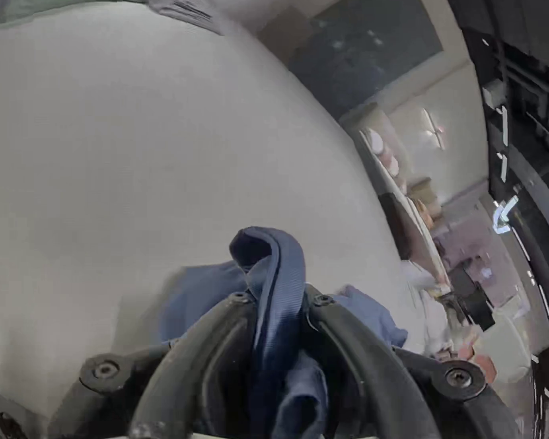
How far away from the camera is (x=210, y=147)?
0.325 meters

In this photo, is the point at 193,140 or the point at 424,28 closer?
the point at 193,140

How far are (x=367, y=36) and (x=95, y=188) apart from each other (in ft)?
10.354

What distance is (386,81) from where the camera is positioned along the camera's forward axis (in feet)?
8.179

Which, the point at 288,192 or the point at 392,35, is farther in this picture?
the point at 392,35

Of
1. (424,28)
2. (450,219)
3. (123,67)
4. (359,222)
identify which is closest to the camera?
(123,67)

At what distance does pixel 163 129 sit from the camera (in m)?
0.267

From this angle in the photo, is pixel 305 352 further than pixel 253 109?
No

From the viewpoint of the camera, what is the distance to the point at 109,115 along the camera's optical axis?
0.671 feet

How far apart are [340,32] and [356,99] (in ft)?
3.331

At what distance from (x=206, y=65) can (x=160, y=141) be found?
30.1 centimetres

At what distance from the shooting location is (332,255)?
1.517 feet

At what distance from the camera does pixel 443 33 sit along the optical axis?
1740 mm

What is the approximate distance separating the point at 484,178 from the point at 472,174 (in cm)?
65.8

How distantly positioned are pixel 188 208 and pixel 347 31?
2.984 meters

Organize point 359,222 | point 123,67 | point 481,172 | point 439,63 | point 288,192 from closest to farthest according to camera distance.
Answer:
1. point 123,67
2. point 288,192
3. point 359,222
4. point 439,63
5. point 481,172

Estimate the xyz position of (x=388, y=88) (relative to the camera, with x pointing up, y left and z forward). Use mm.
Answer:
(1848, -1623, 2573)

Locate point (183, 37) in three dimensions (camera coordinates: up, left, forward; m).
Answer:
(0.431, 0.232, 0.402)

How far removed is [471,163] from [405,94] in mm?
2776

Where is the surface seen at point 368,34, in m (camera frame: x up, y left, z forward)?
(2.257, -1.145, 1.981)

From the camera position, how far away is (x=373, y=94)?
2.672 metres

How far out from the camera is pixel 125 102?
22.9 cm

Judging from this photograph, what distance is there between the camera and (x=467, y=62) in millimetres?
1990
